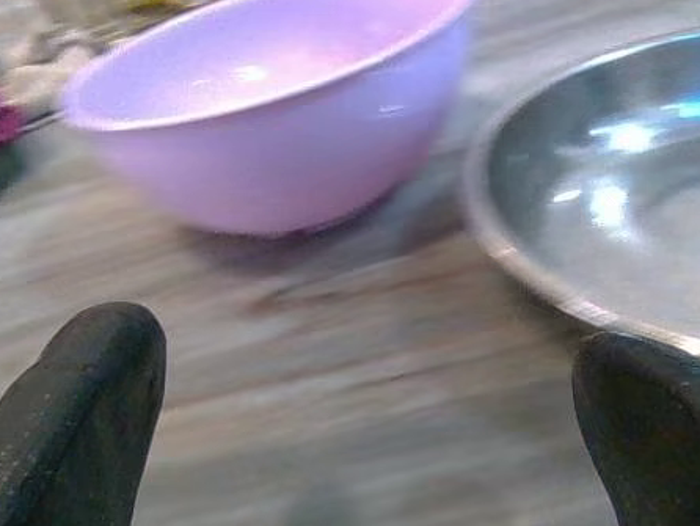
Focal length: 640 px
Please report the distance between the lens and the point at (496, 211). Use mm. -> 173
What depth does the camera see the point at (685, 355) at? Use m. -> 0.083
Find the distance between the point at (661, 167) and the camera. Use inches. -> 7.7
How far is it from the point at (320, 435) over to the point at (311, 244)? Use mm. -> 85
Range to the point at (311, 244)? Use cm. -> 22.1
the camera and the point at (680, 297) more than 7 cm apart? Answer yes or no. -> Yes.
